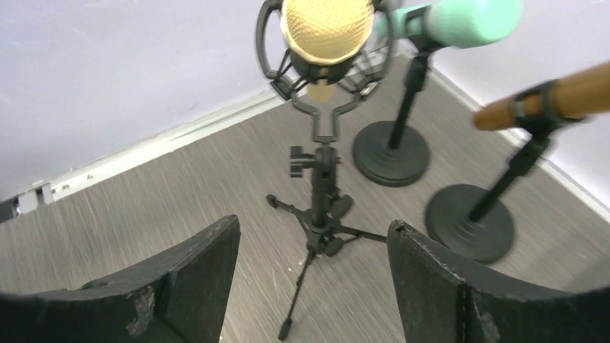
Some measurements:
* **fingers closest to the brown-gold microphone located at 603,89 or the tripod located at 319,220:** The tripod.
* **fingertip-to-pale yellow microphone located at 325,26 lateral offset:** Right 7 millimetres.
* **fingertips to the pale yellow microphone located at 325,26 along approach axis:** 84 millimetres.
